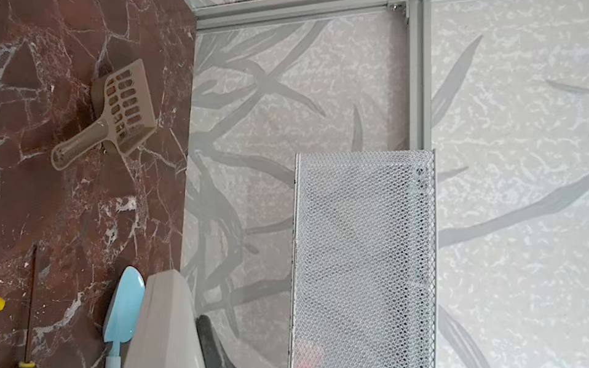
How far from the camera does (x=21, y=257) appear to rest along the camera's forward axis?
31.9cm

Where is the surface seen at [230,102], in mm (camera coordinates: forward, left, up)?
(759, 124, 139)

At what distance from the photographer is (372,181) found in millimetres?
657

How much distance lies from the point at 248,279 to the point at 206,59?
0.392 meters

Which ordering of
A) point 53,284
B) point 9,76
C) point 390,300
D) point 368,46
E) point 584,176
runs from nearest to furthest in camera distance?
point 9,76, point 53,284, point 390,300, point 584,176, point 368,46

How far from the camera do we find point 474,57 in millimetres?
721

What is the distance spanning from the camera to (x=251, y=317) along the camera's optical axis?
2.315 feet

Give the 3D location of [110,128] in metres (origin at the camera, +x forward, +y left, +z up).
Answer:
(0.422, 0.203, 0.058)

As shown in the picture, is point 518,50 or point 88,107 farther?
point 518,50

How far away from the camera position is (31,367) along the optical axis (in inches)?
12.35

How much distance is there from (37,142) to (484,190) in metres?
0.617

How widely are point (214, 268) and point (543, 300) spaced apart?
0.477m

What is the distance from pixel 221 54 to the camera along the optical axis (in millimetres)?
773

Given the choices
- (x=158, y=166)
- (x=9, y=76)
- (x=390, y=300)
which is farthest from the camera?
(x=390, y=300)

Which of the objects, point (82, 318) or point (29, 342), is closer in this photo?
point (29, 342)

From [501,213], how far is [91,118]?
22.97 inches

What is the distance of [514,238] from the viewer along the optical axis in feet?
2.232

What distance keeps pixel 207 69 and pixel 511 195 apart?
1.712ft

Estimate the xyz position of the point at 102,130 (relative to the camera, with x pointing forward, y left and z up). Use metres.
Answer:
(0.410, 0.206, 0.054)

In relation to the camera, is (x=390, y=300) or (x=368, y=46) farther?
(x=368, y=46)

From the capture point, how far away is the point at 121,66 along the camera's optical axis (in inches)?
18.92

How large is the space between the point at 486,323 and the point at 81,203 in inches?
22.87

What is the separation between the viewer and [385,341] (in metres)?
0.616
